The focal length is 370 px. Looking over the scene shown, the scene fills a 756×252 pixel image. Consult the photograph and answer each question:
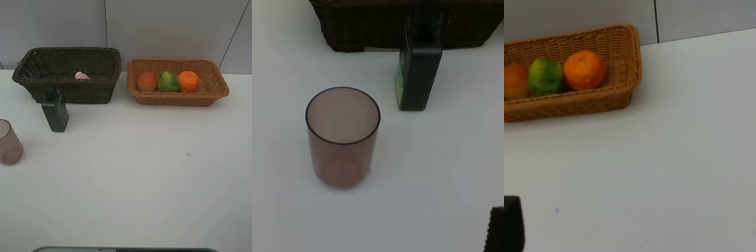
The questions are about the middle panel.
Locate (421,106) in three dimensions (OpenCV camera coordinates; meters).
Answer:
(0.055, -0.025, 0.473)

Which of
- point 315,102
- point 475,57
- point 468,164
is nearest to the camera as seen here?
point 315,102

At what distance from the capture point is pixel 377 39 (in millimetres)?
521

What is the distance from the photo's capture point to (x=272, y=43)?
1.786 ft

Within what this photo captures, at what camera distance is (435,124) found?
473 millimetres

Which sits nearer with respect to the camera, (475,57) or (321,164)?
(321,164)

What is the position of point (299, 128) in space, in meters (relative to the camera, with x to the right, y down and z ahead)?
(-0.097, 0.003, 0.449)

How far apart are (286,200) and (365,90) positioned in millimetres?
189

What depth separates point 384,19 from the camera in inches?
19.05

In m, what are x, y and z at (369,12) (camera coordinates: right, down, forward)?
(-0.011, -0.143, 0.470)

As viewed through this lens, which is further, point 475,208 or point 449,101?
point 449,101

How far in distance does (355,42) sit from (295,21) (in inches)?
4.84

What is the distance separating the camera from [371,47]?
53.8cm

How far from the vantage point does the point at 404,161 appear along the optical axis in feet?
1.420

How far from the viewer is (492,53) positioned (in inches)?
22.55

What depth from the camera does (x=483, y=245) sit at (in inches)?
14.84

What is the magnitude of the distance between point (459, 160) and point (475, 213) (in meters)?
0.067

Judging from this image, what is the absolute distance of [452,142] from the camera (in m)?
0.457

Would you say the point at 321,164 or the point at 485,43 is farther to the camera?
the point at 485,43

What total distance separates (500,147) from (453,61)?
15.8 cm

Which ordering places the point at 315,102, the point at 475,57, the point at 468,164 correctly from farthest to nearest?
1. the point at 475,57
2. the point at 468,164
3. the point at 315,102

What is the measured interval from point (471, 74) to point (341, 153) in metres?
0.278

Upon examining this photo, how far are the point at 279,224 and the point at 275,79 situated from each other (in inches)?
8.36
